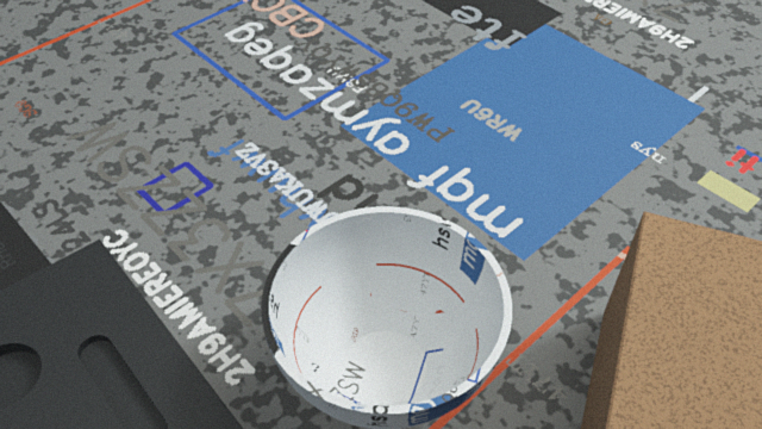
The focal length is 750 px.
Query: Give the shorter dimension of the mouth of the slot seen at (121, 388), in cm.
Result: 1.4 centimeters
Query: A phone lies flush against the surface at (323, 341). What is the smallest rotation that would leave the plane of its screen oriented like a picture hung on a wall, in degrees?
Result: 41 degrees
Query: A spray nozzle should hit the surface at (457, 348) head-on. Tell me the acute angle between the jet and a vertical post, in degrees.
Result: 51 degrees
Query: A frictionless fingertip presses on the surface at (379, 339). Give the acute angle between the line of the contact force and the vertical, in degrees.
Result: 0 degrees
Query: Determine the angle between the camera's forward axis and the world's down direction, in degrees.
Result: 42 degrees
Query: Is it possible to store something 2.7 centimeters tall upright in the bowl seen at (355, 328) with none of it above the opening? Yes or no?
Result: Yes
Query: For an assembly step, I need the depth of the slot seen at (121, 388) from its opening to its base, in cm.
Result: 0.4 centimeters
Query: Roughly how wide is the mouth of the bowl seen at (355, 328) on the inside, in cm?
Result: 8.7 centimeters
